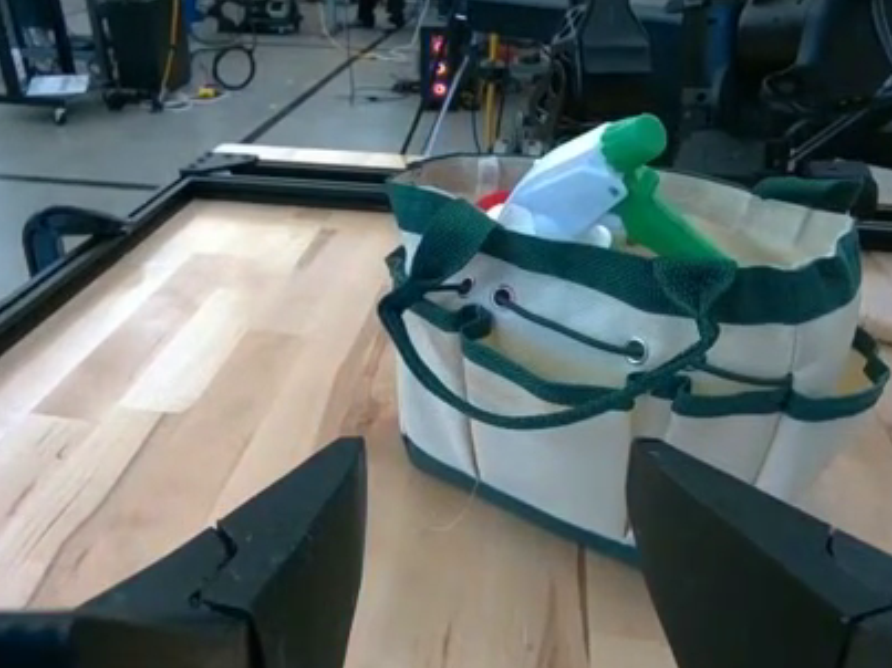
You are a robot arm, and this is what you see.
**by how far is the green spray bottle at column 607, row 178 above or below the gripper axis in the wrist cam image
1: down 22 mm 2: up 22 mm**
2

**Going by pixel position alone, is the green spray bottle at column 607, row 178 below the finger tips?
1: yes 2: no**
2

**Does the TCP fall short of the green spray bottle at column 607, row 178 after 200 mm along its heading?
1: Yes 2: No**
2

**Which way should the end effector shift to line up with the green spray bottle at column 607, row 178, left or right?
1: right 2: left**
1

